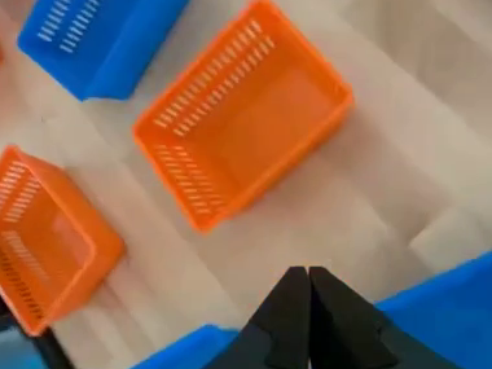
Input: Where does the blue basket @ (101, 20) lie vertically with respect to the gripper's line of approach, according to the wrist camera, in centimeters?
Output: 9 cm up.
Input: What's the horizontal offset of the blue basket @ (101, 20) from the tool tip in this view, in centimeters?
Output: 19 cm left.
